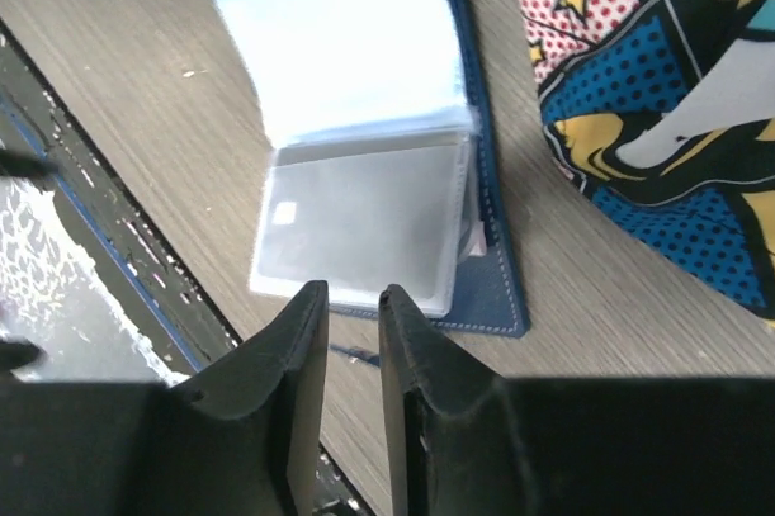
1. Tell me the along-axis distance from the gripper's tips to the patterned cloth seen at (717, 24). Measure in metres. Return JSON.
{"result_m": 0.017}
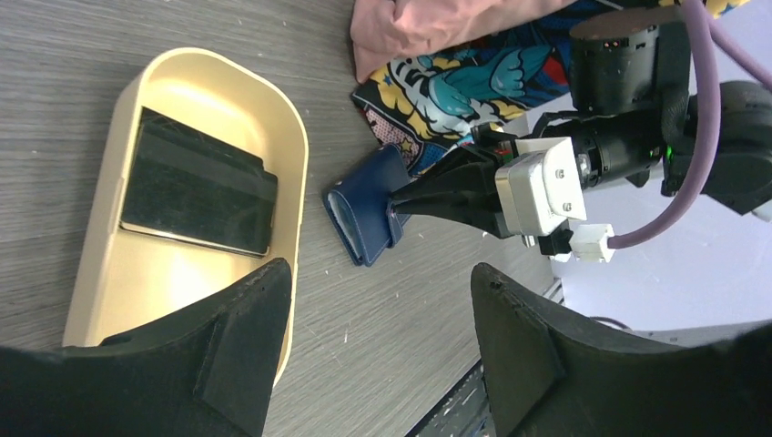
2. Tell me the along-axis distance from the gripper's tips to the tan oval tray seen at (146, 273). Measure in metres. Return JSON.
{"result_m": 0.030}
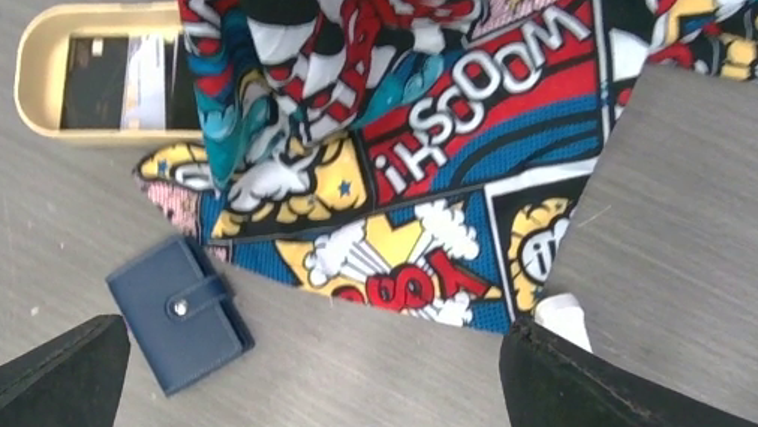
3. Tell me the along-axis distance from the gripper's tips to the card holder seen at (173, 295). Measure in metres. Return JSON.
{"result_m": 0.208}
